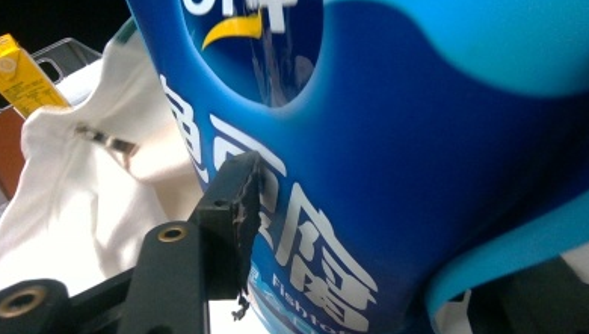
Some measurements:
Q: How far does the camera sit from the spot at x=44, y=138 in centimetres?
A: 19.0 cm
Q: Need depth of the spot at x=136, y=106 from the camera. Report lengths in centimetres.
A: 21.3 cm
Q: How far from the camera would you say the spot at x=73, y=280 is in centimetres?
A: 18.5 cm
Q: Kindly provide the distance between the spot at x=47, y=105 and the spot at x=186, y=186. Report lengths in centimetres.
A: 23.2 cm
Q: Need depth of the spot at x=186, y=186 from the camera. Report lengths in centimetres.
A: 25.6 cm
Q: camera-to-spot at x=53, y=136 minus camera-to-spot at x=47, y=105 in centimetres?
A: -16.3 cm
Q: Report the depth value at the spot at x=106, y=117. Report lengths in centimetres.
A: 21.0 cm
